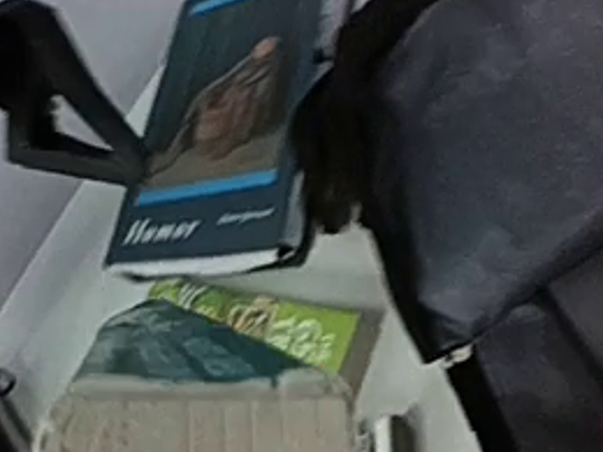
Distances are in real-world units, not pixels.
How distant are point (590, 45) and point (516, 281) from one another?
0.410ft

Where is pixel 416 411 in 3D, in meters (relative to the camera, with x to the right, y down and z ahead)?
(0.065, 0.104, 0.439)

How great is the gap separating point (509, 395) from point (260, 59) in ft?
1.14

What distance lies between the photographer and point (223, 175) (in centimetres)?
58.3

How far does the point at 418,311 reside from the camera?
0.40 metres

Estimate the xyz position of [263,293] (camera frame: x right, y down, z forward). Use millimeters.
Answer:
(-26, 46, 541)

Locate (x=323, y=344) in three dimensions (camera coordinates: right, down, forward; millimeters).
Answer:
(13, 70, 470)

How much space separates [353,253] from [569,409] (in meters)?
0.20

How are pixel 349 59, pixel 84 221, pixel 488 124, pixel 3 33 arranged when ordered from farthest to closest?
pixel 84 221
pixel 349 59
pixel 488 124
pixel 3 33

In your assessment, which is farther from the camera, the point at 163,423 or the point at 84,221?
the point at 84,221

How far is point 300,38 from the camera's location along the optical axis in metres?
0.60

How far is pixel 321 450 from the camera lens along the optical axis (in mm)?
63

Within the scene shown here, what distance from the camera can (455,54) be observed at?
0.42 metres

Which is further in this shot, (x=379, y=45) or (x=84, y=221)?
(x=84, y=221)

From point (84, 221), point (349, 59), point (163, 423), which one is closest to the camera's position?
point (163, 423)

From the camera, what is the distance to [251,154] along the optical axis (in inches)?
22.63

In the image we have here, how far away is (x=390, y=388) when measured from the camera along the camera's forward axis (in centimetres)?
45.6

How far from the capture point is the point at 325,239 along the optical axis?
0.54 m

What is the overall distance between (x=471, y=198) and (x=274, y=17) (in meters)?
0.30

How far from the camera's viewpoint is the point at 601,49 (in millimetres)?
377

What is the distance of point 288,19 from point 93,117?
37.9 centimetres

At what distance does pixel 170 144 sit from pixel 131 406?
0.59 meters
